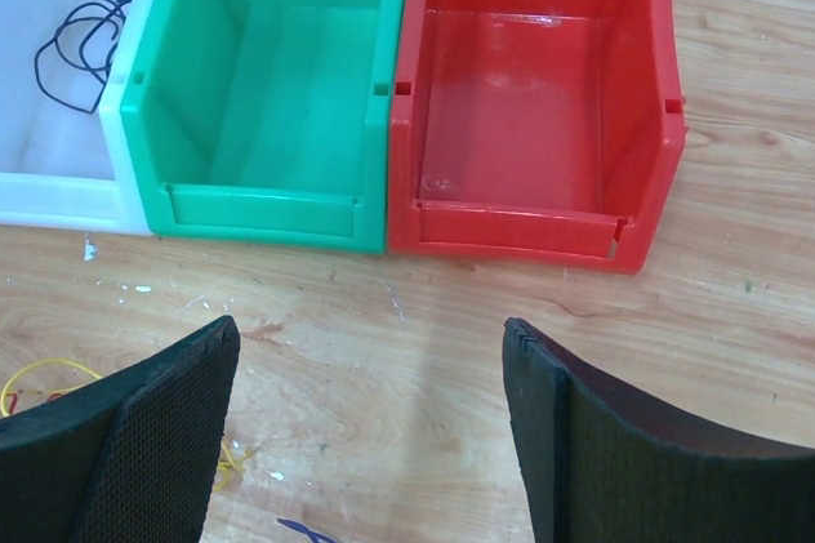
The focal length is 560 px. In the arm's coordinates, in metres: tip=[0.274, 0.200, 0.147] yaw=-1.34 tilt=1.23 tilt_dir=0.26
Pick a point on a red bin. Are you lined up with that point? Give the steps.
Red bin: at (537, 106)
Going straight down, the gripper lands at: (403, 395)
Gap right in the picture ≈ 0.078 m
Gap up in the picture ≈ 0.162 m
Picture right, in the arm's axes = (cos(yaw), sin(yaw)) = (cos(-1.34), sin(-1.34)) = (0.229, -0.973)
Picture up, in the arm's axes = (-sin(yaw), cos(yaw)) = (0.973, 0.229)
Move = gap right * picture right + gap up * picture up = 0.078 * (0.229, -0.973) + 0.162 * (0.973, 0.229) = (0.175, -0.039) m
Target = tip + move = (0.274, 0.200) + (0.175, -0.039) = (0.449, 0.161) m
Length of the move = sqrt(0.175^2 + (-0.039)^2) = 0.179 m
Lined up (within 0.02 m)? 0.179 >= 0.02, so no
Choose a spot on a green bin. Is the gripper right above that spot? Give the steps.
Green bin: at (255, 102)
Going straight down, the gripper lands at: (403, 395)
Gap right in the picture ≈ -0.088 m
Gap up in the picture ≈ 0.172 m
Picture right, in the arm's axes = (cos(yaw), sin(yaw)) = (cos(-1.34), sin(-1.34)) = (0.229, -0.973)
Picture up, in the arm's axes = (-sin(yaw), cos(yaw)) = (0.973, 0.229)
Move = gap right * picture right + gap up * picture up = -0.088 * (0.229, -0.973) + 0.172 * (0.973, 0.229) = (0.147, 0.125) m
Target = tip + move = (0.274, 0.200) + (0.147, 0.125) = (0.421, 0.325) m
Length of the move = sqrt(0.147^2 + 0.125^2) = 0.193 m
Lined up (within 0.02 m)? 0.193 >= 0.02, so no
